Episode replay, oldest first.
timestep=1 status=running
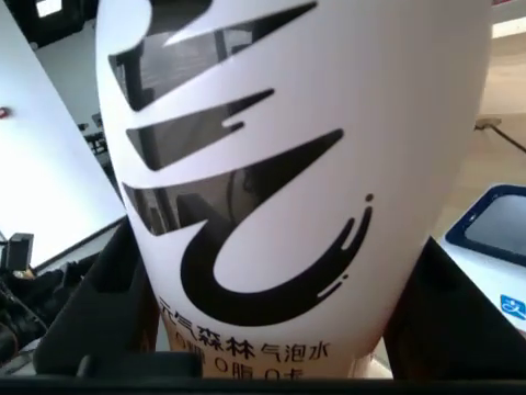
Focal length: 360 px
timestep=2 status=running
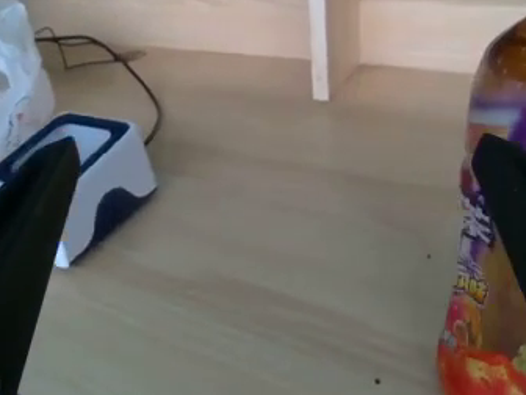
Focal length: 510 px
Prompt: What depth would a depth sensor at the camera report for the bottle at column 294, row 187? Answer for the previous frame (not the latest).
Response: Roughly 5.7 centimeters.

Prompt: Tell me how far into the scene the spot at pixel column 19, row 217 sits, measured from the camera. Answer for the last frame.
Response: Close to 9.1 centimeters.

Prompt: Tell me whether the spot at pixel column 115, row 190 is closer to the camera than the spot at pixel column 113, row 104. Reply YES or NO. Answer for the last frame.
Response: YES

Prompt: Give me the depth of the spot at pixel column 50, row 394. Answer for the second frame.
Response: Maybe 29.7 centimeters.

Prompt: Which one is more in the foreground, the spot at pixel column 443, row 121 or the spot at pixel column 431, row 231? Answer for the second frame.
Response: The spot at pixel column 431, row 231, by the look of it.

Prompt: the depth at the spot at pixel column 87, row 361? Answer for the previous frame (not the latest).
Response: 6.0 centimeters, roughly.

